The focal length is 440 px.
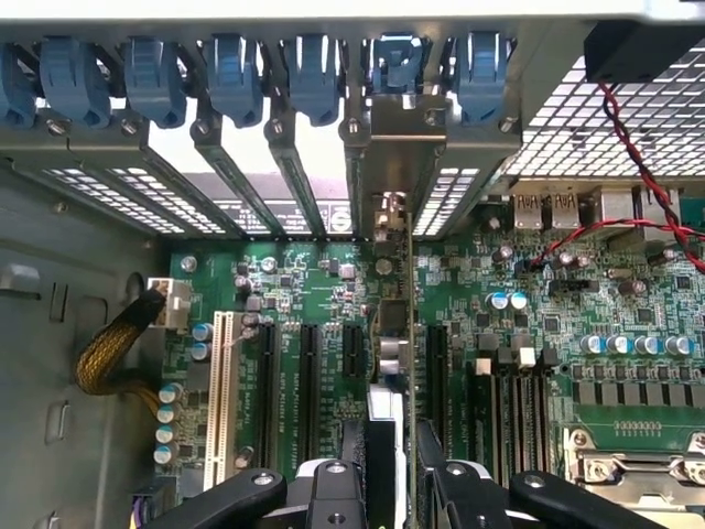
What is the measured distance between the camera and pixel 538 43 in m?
0.101

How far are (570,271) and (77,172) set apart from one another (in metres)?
0.213

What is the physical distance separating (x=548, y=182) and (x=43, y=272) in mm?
204

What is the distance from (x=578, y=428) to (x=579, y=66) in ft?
0.543

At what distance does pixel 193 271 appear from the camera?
0.735 feet

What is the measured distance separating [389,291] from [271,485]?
13.3 cm

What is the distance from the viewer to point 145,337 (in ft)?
0.681

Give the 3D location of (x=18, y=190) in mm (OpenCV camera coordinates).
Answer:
(-106, -25, 136)

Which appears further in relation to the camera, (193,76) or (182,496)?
(182,496)

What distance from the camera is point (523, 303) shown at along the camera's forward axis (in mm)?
209

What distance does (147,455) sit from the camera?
8.43 inches

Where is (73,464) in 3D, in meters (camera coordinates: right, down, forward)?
(-0.106, 0.074, 0.164)

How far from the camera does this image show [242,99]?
10.7cm

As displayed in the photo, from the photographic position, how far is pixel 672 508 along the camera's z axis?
19.3 centimetres

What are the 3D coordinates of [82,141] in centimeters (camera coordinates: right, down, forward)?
(-7.4, -3.5, 11.8)

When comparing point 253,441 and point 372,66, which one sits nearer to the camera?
point 372,66

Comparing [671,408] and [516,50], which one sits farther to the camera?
[671,408]

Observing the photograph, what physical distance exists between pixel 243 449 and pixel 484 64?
19.0 centimetres

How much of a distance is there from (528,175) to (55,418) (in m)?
0.210

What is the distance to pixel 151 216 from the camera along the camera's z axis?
0.184 m

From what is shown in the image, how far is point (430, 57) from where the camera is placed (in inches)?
4.19
